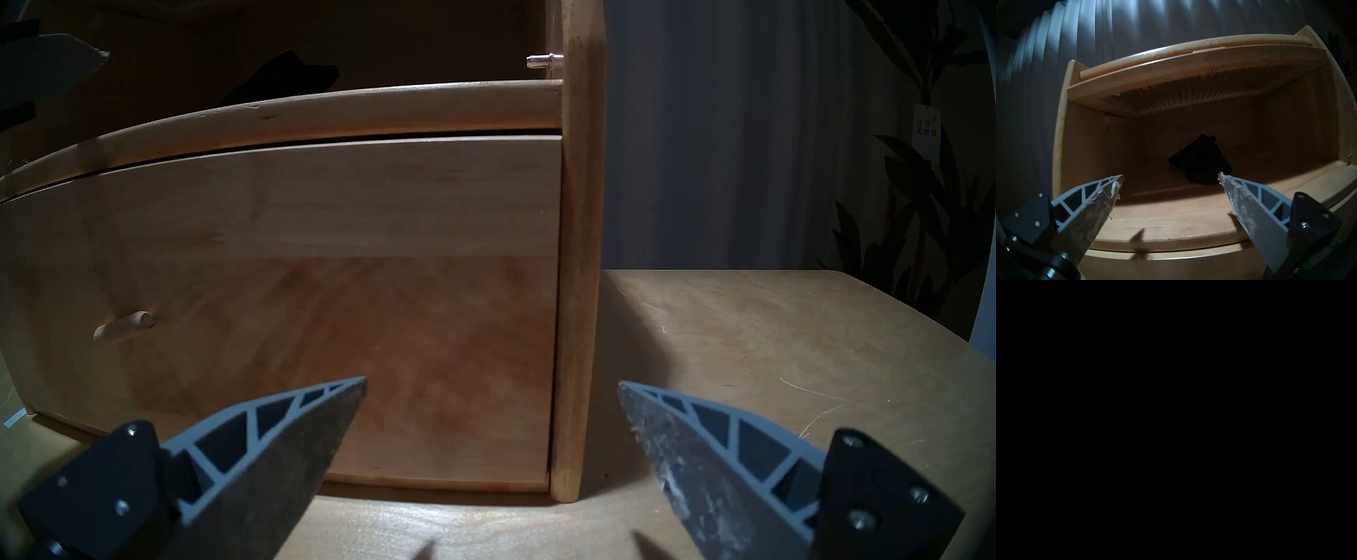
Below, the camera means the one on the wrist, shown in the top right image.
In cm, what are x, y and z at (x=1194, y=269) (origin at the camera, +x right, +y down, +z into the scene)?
(1.8, 11.3, 10.2)

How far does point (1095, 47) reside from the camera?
102.4 cm

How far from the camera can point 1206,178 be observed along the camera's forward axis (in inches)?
8.26

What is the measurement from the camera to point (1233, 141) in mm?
448

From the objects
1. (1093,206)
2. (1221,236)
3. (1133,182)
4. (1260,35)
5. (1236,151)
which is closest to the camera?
(1093,206)

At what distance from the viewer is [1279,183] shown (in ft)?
0.511

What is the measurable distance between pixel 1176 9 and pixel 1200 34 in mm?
337

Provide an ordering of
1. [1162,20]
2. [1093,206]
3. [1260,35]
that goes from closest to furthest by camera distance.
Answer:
1. [1093,206]
2. [1260,35]
3. [1162,20]

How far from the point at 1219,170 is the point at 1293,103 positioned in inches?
8.42

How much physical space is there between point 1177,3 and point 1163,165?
4.594 ft

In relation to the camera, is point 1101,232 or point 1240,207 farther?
point 1101,232

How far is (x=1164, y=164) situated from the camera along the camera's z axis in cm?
37.3

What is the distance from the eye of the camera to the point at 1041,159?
41.69 inches

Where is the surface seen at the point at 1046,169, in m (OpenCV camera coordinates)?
(-1.178, 0.282, 1.058)

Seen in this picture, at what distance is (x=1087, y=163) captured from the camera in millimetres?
180

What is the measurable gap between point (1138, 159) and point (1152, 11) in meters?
1.309

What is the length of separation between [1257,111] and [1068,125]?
0.471 metres

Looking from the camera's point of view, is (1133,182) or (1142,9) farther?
(1142,9)

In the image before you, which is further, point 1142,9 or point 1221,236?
point 1142,9

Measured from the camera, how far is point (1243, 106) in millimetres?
438

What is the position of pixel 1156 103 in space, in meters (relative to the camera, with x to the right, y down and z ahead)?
(-0.036, -0.071, 0.270)

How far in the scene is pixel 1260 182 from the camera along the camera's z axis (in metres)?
0.173

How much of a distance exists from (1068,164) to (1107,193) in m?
0.104
